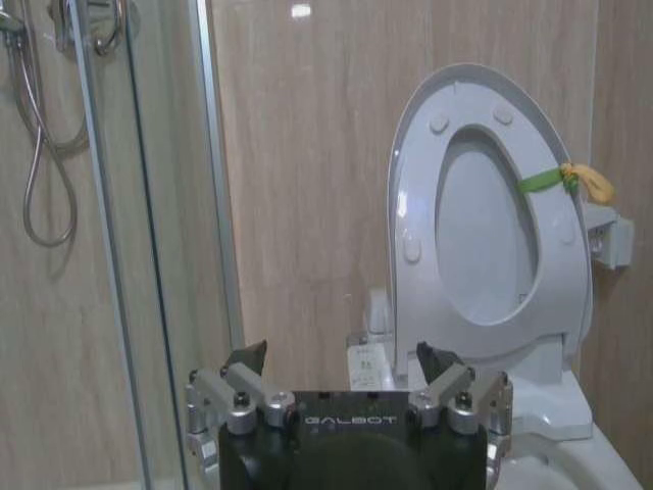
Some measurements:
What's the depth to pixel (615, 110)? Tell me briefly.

Around 86.9 centimeters.

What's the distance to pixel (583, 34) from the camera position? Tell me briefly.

I'd say 87.4 centimeters.

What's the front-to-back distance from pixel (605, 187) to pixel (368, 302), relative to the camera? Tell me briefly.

Roughly 25.7 centimeters farther from the camera.

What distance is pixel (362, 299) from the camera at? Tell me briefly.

Estimated at 97.9 centimeters.

